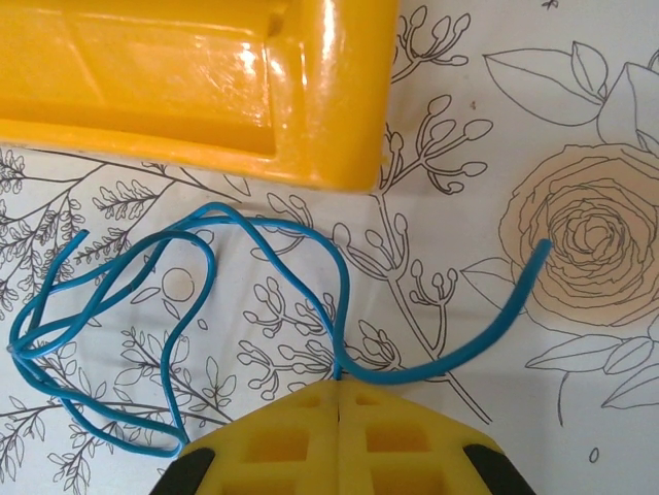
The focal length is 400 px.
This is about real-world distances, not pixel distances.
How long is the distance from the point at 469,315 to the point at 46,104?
8.9 centimetres

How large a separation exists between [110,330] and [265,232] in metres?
0.051

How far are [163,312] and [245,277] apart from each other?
25mm

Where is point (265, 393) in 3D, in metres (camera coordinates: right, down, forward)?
(-0.017, 0.036, 0.099)

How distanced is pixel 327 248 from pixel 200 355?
1.70 inches

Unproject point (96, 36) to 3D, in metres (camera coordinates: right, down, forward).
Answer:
(-0.033, -0.030, 0.056)

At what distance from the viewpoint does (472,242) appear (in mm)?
88

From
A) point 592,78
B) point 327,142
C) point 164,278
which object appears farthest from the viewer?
point 164,278

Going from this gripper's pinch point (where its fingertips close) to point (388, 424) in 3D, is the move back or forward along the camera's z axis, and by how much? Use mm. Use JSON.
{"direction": "back", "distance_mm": 21}

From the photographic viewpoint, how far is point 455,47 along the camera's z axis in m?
0.086

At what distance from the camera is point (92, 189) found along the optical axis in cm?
10.5

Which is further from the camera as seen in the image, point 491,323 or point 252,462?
point 491,323

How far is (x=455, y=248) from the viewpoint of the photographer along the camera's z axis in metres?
0.089

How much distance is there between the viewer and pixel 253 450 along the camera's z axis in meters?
0.068

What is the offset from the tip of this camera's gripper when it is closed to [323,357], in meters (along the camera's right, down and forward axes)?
(-0.003, -0.009, 0.002)

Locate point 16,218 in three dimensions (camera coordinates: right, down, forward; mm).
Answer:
(-87, -8, 110)

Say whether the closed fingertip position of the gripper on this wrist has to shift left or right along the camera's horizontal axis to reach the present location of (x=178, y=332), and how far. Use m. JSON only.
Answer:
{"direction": "left", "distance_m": 0.040}

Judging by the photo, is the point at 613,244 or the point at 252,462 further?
the point at 613,244

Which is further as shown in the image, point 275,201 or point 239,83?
point 275,201

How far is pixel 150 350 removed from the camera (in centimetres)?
10.4

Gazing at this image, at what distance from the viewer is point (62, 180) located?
0.348 ft

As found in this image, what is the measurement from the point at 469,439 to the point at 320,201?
56mm

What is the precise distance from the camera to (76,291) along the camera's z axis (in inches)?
4.23

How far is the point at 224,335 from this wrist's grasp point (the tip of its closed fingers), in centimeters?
3.2

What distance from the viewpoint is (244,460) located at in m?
0.062

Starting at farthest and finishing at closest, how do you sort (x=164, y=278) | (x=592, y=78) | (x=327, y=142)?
(x=164, y=278), (x=592, y=78), (x=327, y=142)
